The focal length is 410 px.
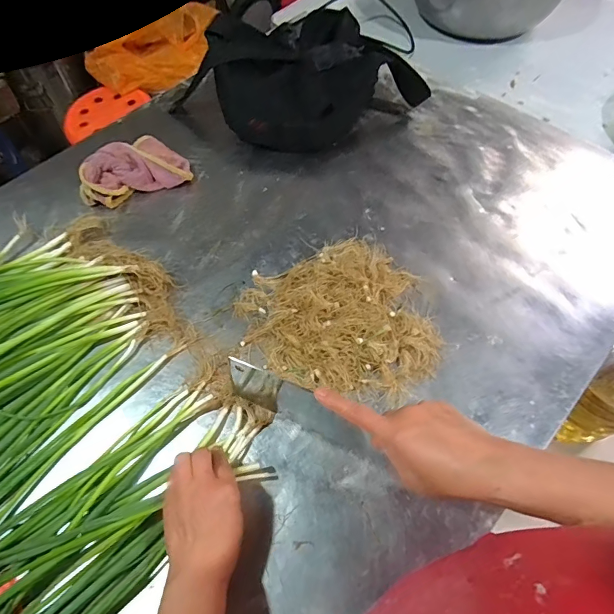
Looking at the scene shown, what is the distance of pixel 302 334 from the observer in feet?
1.532

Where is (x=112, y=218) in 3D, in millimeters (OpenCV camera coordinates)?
(-266, -121, 553)

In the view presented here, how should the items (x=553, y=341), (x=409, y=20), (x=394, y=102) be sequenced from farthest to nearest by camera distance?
1. (x=409, y=20)
2. (x=394, y=102)
3. (x=553, y=341)

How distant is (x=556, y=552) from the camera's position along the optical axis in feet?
0.686

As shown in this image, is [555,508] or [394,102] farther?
[394,102]

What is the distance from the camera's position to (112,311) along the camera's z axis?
0.474 meters

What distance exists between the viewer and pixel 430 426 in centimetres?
31.4

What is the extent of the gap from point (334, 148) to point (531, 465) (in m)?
0.500

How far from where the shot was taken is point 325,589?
359 millimetres

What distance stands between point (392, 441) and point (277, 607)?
189 millimetres

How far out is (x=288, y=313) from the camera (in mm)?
468

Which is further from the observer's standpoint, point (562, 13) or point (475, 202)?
point (562, 13)

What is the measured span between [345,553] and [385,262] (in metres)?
0.331

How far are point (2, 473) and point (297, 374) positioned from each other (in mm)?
320

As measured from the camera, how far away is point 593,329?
19.63 inches

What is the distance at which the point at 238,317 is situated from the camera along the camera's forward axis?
0.497m

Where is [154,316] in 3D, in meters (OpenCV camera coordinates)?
(-0.183, 0.012, 0.481)

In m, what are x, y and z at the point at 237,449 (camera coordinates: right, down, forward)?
(-0.071, 0.146, 0.412)

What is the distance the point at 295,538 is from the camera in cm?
38.0

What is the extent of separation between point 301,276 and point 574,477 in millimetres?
329

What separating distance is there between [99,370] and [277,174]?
36.1 centimetres

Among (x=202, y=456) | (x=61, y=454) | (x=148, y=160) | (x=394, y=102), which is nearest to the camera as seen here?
(x=202, y=456)

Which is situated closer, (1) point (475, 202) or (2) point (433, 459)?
(2) point (433, 459)
